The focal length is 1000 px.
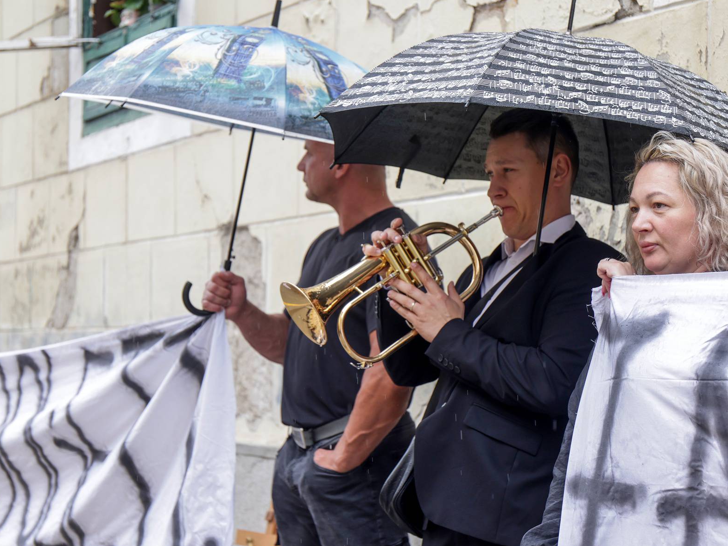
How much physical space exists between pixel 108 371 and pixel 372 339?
4.38 ft

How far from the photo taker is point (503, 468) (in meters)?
2.35

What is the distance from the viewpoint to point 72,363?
4.09 metres

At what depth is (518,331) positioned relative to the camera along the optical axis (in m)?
2.48

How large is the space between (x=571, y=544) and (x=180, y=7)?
15.9 feet

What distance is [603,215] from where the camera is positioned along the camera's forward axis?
3625 mm

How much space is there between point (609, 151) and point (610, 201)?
0.71 ft

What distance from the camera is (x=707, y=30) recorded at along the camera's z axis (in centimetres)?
334

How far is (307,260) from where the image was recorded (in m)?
3.73

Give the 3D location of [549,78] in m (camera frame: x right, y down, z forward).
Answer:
(0.42, -0.44, 2.24)

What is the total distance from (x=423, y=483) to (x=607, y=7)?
6.89 ft

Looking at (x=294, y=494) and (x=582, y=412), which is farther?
(x=294, y=494)

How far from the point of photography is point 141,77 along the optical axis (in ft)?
10.5

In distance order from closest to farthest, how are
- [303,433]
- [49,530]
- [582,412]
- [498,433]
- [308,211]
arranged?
[582,412], [498,433], [303,433], [49,530], [308,211]

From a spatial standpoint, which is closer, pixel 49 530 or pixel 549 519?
pixel 549 519

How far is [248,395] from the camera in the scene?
17.4ft

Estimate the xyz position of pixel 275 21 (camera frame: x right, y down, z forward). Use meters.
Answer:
(-0.32, -0.92, 3.67)

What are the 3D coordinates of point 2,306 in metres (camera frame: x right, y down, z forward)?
(-2.75, 0.25, 7.72)

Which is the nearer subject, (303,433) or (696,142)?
(696,142)

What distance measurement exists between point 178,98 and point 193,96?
0.16 ft

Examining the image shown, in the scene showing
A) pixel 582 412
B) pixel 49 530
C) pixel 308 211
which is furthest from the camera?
pixel 308 211

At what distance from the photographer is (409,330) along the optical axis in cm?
280

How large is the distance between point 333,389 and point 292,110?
3.02 ft
